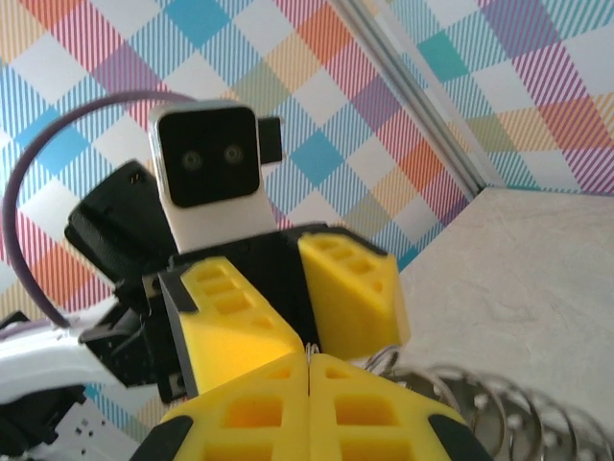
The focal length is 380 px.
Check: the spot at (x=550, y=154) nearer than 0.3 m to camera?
No.
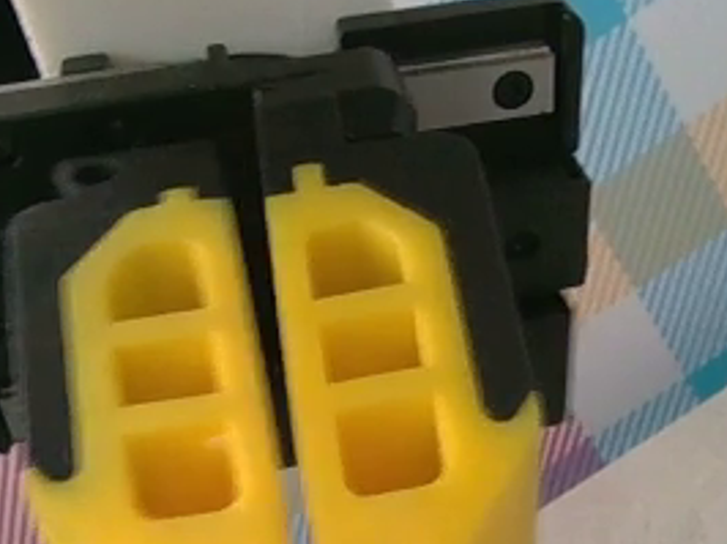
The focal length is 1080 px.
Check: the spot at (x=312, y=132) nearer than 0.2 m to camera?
Yes.
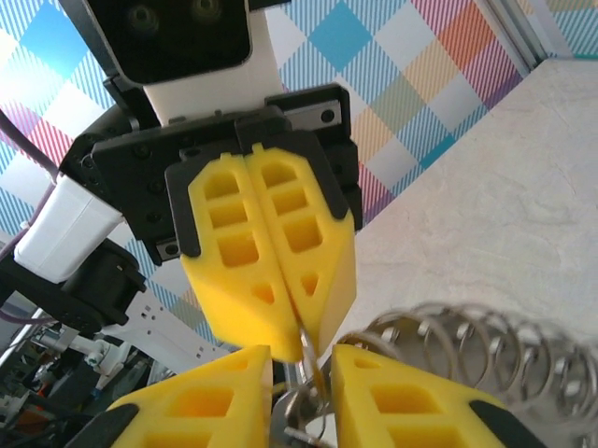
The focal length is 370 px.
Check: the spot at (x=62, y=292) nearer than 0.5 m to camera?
Yes.
